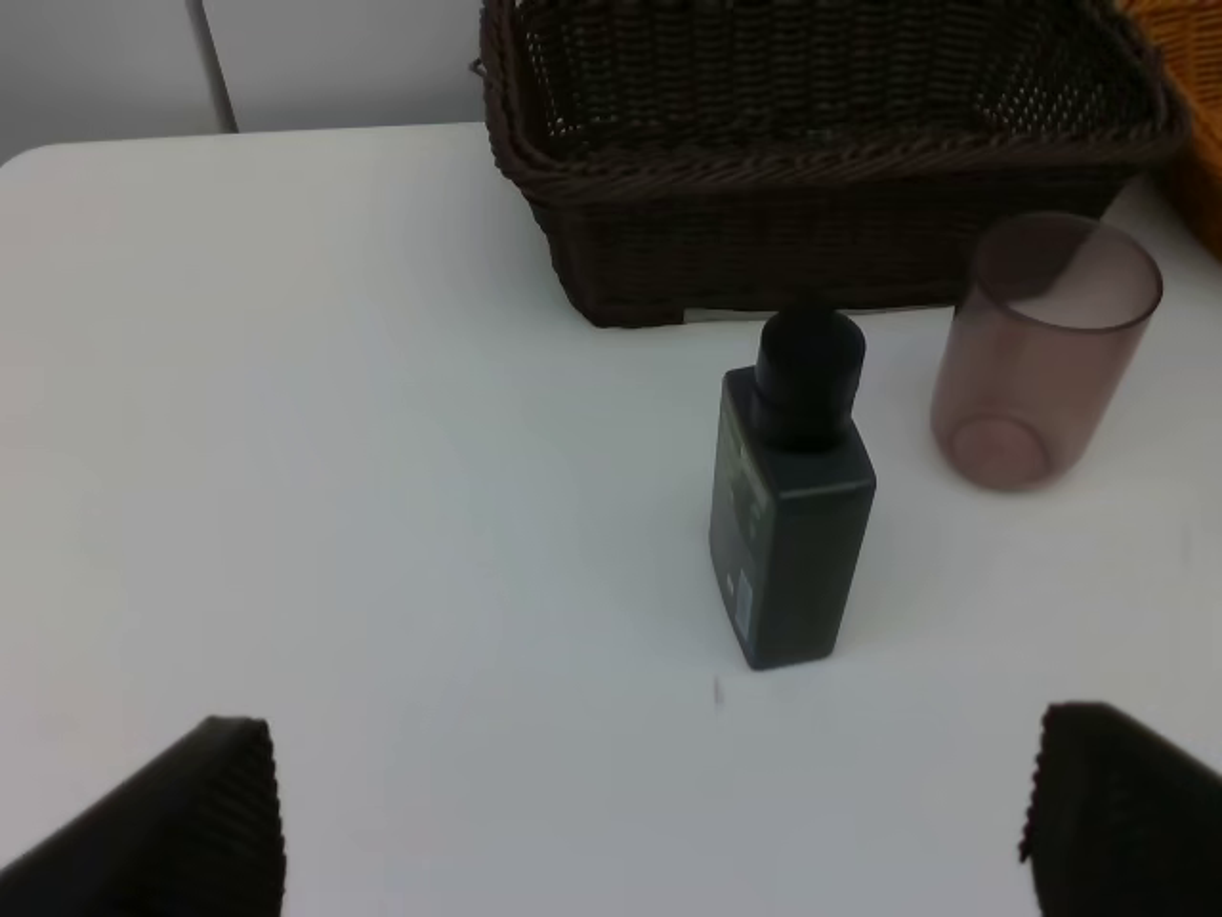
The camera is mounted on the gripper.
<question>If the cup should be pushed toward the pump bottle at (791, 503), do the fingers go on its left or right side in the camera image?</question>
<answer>right</answer>
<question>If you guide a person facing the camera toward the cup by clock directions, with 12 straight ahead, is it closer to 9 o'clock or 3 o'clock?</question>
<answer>9 o'clock</answer>
